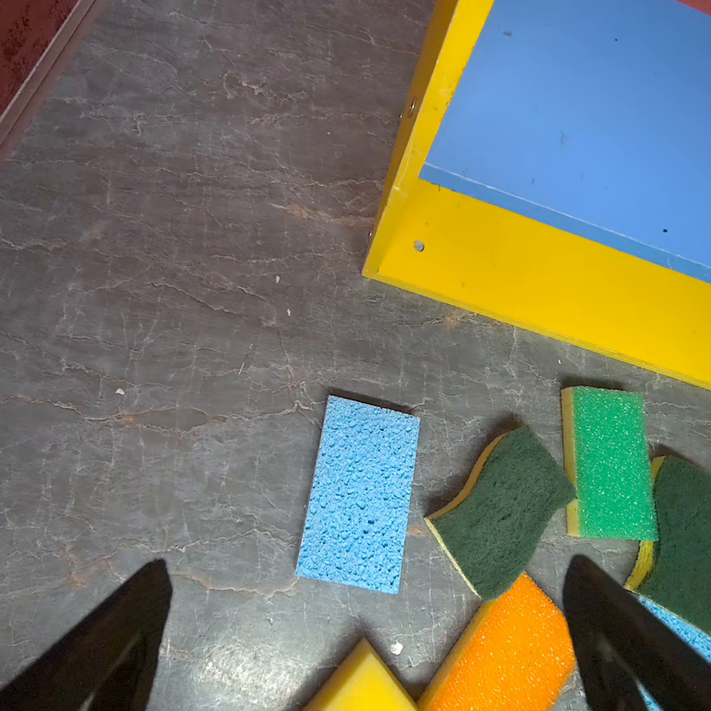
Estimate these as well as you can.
Question: After a left-right flip of the image, is the orange foam sponge at [511, 662] to the right or left of the chunky yellow foam block at [361, 687]?
Answer: Left.

Question: Which direction, right or left, do you sweep the orange foam sponge at [511, 662] to get it closer to the gripper, as the camera sees it?
Answer: Left.

